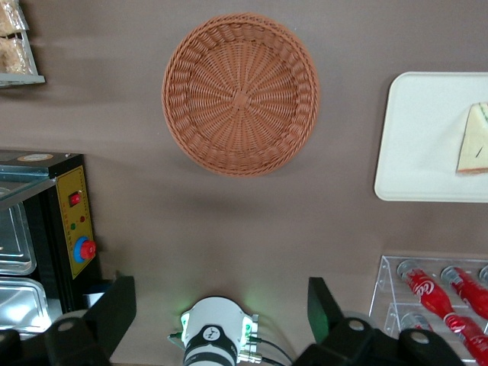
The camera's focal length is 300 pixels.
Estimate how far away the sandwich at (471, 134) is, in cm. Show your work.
Physical size ≈ 14.5 cm
Opposite edges: (471, 105), (471, 174)
Size in pixels = 174 - 105 = 69 px
Distance = focal length × physical size / size in pixels = 300 × 14.5 / 69 = 63.0 cm
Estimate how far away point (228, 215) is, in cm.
68.8
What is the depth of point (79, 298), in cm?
66.9
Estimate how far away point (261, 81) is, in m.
0.57
